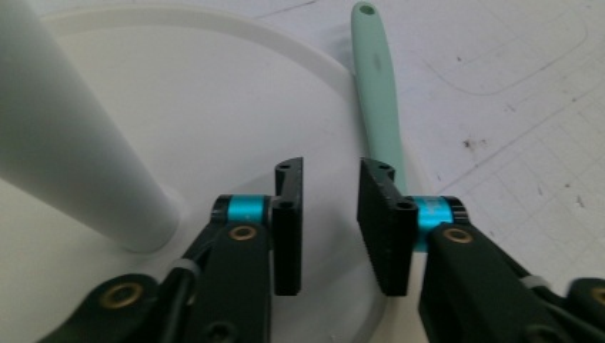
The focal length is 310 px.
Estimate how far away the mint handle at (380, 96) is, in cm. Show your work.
Physical size ≈ 1.6 cm
Edge pixels: (358, 99), (395, 95)
Size in pixels = √((395 - 358)² + (99 - 95)²) = 37 px
Distance = focal length · physical size / size in pixels = 310 · 1.6 / 37 = 13.4 cm
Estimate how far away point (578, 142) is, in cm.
16.3
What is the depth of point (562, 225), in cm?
14.0
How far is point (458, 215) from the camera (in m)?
0.076
